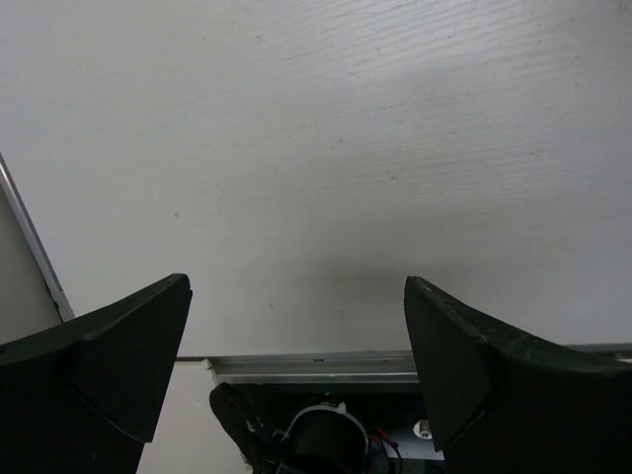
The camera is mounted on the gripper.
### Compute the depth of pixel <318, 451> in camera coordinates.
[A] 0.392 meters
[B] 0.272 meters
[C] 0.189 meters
B

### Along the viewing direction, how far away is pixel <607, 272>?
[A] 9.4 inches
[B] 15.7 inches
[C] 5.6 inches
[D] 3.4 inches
A

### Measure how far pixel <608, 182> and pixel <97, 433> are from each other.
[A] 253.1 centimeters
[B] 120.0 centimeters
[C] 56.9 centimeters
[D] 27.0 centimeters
D

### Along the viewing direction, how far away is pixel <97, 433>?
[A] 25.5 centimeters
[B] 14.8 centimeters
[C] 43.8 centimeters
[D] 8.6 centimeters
D

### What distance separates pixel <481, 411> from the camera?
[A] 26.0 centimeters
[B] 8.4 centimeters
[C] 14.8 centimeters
B

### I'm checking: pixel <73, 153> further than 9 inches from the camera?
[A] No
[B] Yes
B

